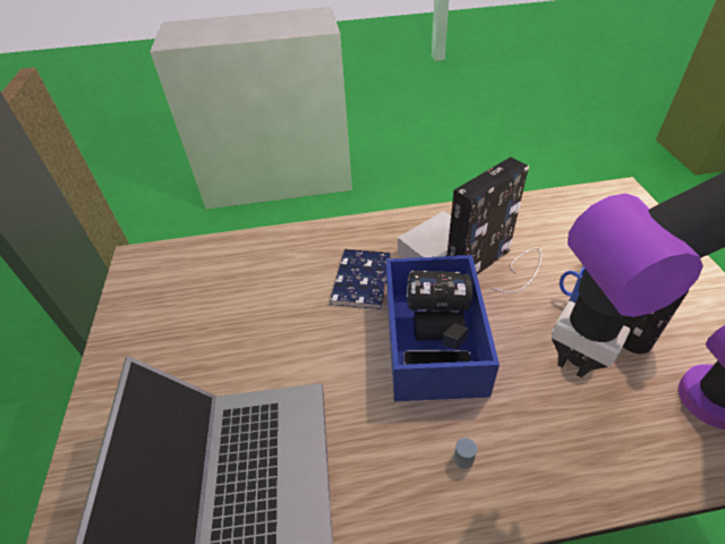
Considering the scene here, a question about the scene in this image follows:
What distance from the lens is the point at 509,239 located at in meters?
1.24

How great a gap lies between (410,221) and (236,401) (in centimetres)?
69.8

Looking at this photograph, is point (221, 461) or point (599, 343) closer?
point (599, 343)

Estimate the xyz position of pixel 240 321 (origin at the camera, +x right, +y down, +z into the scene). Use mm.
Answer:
(-292, 119, 1166)

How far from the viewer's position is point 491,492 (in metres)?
0.86

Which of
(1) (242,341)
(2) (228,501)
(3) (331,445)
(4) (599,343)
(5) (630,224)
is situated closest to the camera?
(5) (630,224)

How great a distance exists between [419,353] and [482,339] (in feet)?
0.47

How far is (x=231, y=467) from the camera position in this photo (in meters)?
0.90

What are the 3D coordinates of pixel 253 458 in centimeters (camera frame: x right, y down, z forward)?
(-20.6, 35.2, 91.3)

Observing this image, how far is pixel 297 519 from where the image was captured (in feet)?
2.74

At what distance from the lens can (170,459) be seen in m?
0.85

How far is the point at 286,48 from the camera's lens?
2.17 metres

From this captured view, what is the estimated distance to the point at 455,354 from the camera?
105.5 cm

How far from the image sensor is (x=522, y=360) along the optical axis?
3.435ft

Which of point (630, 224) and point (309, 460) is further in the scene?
point (309, 460)

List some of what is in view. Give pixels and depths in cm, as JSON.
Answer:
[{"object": "jar", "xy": [438, 291], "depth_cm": 100.9}, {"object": "book", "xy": [360, 279], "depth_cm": 121.8}, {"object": "box", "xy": [487, 213], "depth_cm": 108.9}, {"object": "block", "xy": [454, 337], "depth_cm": 99.5}]

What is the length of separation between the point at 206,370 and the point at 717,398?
1036 millimetres

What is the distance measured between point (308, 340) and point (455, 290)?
358 millimetres
